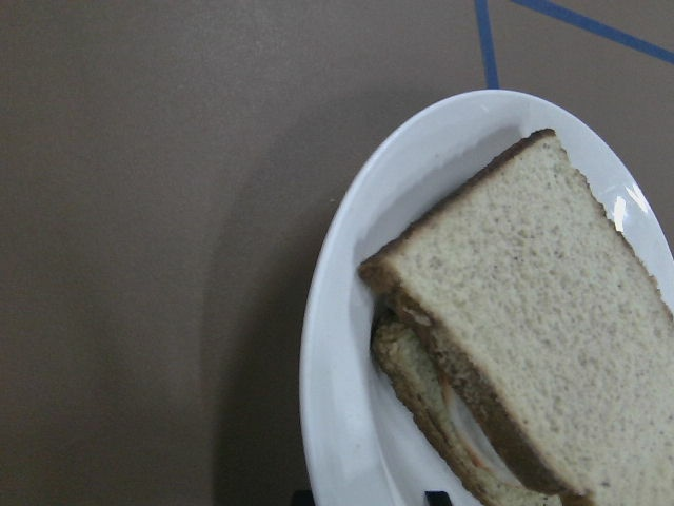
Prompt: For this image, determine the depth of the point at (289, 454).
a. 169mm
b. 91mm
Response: a

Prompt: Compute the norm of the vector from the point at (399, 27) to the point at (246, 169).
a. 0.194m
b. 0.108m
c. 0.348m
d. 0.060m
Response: b

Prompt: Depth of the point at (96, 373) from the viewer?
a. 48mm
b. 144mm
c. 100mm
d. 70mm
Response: b

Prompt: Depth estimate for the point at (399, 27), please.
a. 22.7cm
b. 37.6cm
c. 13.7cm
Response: a

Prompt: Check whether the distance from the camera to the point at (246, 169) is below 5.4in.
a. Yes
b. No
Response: b

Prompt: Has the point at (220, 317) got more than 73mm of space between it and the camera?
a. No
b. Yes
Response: b

